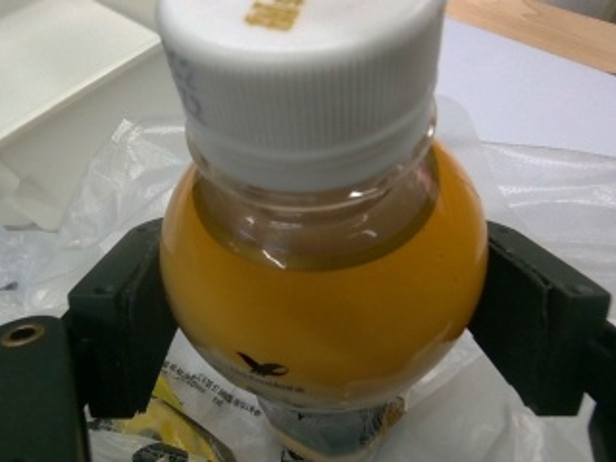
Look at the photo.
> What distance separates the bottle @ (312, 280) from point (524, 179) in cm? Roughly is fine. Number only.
21
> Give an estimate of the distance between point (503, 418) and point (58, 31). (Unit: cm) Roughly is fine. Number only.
44
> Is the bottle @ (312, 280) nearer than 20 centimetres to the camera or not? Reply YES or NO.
YES
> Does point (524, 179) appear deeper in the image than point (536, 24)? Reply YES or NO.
NO
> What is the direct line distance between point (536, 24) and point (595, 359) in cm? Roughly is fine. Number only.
37
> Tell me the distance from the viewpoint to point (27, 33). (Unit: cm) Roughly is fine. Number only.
36
